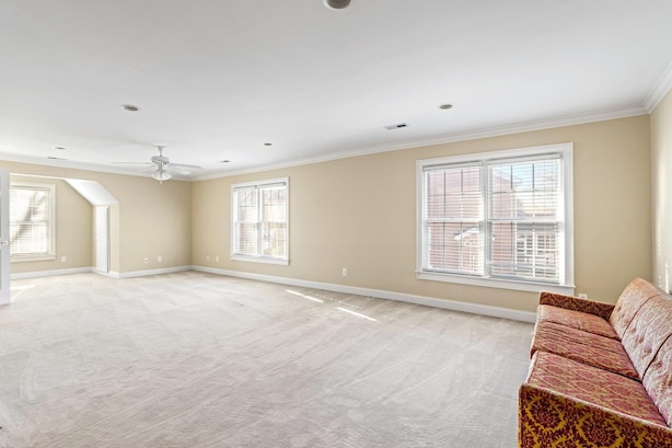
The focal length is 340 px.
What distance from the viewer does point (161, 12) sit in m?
2.01

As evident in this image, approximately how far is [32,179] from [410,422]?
9458 millimetres

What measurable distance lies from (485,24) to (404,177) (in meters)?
3.18

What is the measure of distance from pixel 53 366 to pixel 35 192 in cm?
678

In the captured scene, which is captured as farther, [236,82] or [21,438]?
[236,82]

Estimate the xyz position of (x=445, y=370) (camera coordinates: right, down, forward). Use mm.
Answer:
(953, 1272, 2911)

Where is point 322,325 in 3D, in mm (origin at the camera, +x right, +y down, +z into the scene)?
(-169, 1257, 4131)

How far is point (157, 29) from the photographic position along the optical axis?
2185 millimetres

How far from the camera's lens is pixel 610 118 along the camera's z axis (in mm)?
3858

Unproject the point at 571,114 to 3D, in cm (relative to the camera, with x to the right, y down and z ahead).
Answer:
(275, -128, 395)

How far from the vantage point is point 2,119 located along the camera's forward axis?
405cm

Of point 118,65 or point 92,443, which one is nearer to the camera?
point 92,443

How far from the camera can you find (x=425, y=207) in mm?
5124

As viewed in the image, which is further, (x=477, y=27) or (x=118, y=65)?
(x=118, y=65)

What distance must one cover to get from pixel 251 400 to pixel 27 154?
22.2 feet

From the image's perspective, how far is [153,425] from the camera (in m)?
2.09

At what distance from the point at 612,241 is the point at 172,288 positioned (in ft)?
22.6

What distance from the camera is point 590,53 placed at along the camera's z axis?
2569 millimetres

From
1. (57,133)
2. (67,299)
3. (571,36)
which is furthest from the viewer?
(67,299)

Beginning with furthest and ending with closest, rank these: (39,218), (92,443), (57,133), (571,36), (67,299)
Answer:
(39,218), (67,299), (57,133), (571,36), (92,443)

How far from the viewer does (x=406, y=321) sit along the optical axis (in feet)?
14.1

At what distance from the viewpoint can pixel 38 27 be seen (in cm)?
216

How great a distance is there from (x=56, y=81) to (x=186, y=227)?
6.25 metres
